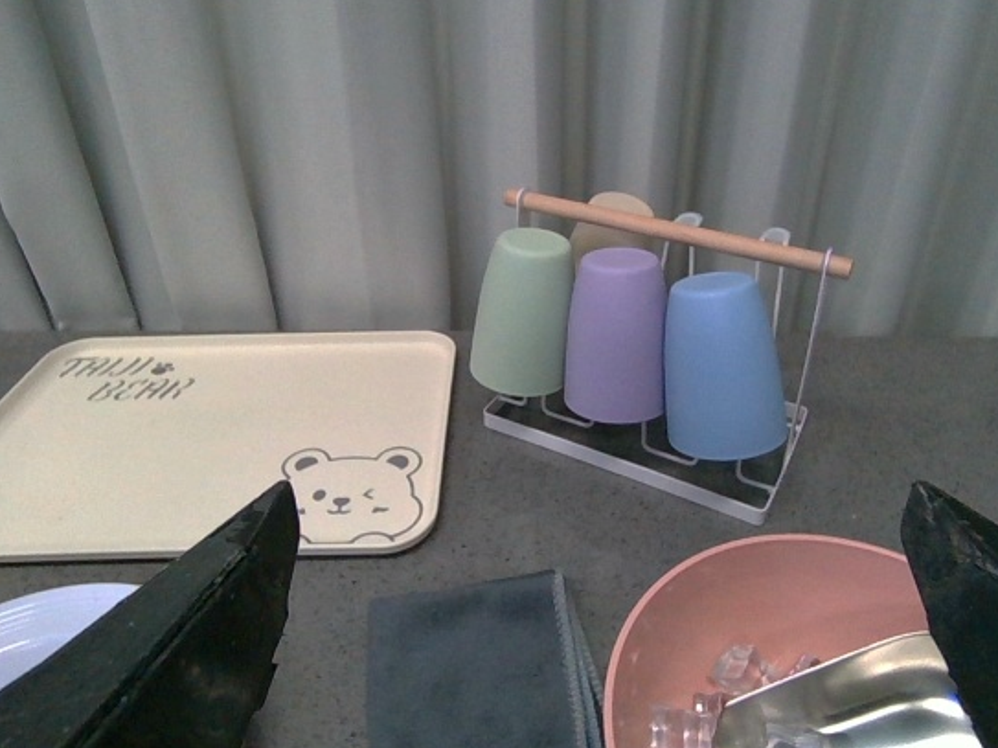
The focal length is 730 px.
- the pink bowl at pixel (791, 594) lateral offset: right by 12.6 centimetres
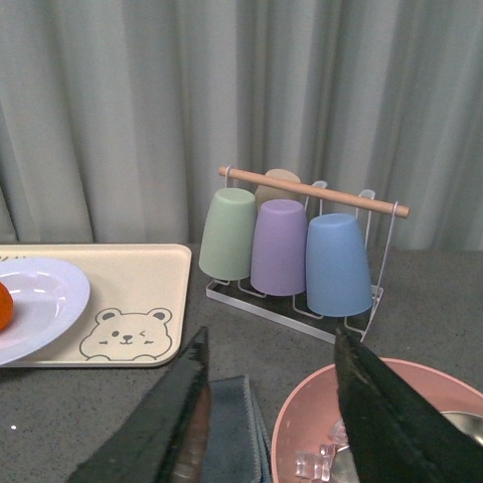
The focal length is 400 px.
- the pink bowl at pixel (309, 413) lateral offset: right by 6.0 centimetres
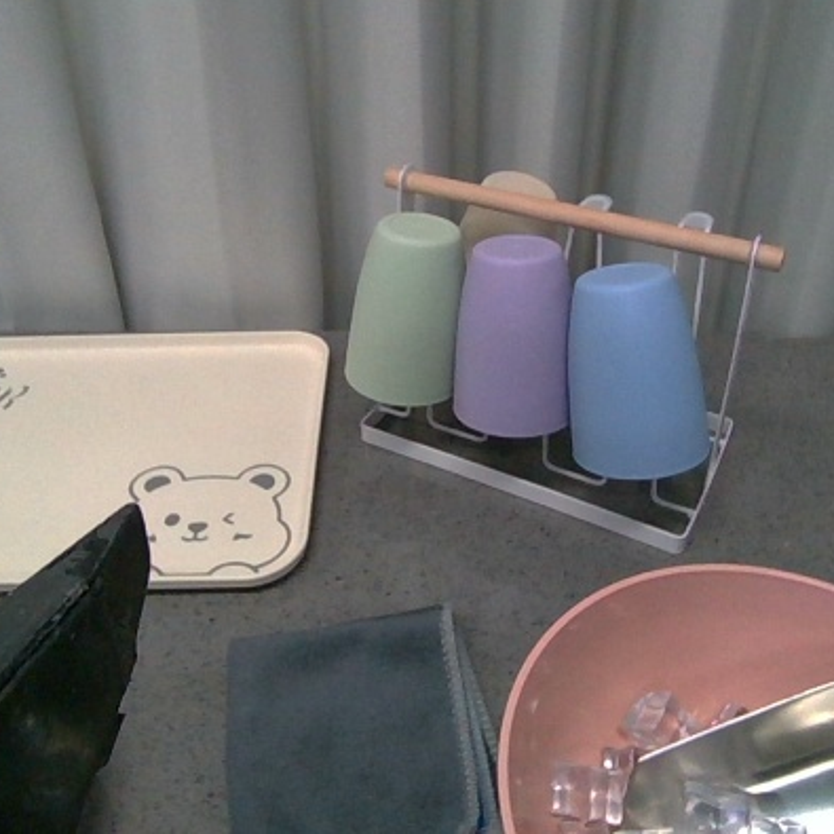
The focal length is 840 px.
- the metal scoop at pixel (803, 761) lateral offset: right by 14.0 centimetres
